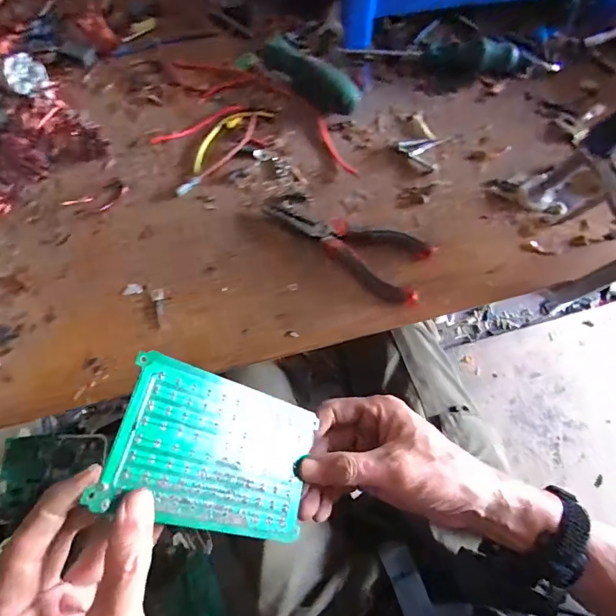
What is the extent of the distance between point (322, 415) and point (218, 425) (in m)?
0.086

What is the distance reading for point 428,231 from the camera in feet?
1.195

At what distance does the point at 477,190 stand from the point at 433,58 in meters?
0.145

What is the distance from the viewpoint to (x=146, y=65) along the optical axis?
42.3 cm

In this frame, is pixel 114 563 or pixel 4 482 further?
pixel 4 482

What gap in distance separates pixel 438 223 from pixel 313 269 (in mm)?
121

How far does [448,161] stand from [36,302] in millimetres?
396

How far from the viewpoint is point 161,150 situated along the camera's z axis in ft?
1.309

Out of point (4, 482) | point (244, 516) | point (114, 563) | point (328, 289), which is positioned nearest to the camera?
point (114, 563)

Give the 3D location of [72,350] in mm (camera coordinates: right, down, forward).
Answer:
(-202, 37, 354)

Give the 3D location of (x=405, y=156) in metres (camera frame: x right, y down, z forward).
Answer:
(0.091, -0.142, 0.386)

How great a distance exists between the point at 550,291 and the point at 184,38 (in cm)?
45.1

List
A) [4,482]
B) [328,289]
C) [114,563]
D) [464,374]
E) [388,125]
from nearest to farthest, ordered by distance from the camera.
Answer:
[114,563]
[328,289]
[388,125]
[4,482]
[464,374]

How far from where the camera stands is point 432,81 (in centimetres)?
42.0

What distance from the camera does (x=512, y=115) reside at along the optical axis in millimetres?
398

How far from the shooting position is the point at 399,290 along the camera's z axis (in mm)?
343

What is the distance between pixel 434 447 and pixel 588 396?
934mm

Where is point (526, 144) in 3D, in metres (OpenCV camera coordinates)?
(0.209, -0.157, 0.395)

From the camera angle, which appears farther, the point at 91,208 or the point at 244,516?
the point at 91,208

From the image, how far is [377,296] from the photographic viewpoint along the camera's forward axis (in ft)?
1.138

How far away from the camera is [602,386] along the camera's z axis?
1.006 metres

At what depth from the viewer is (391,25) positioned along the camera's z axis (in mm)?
429
